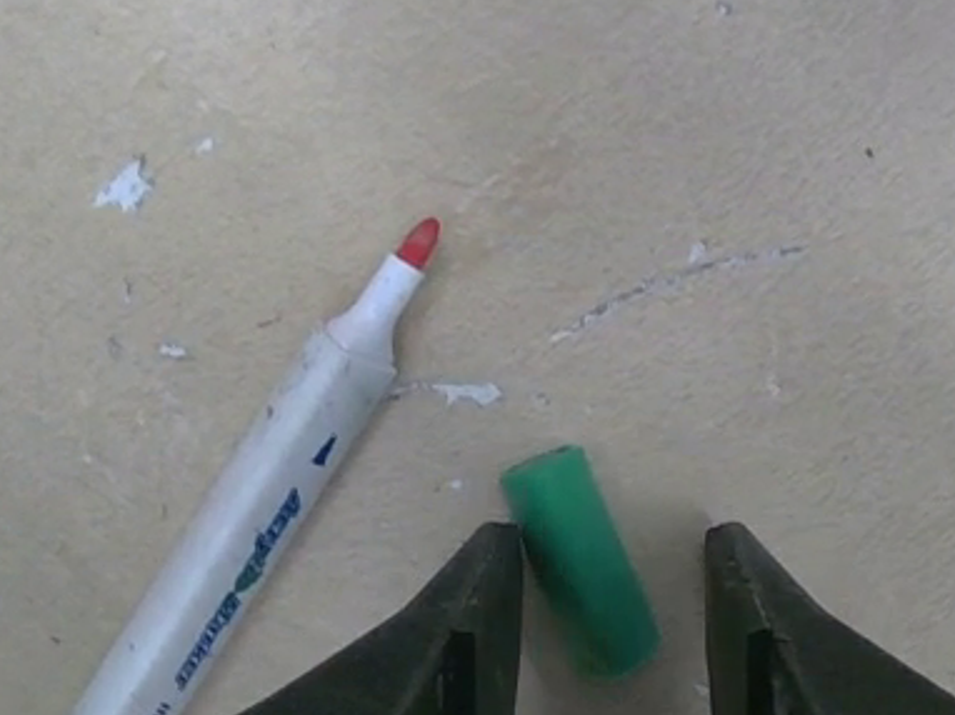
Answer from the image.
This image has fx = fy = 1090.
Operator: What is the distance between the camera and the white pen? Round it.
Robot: About 14 cm.
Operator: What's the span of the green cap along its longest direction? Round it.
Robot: About 3 cm.
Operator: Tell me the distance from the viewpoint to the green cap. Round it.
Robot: About 15 cm.
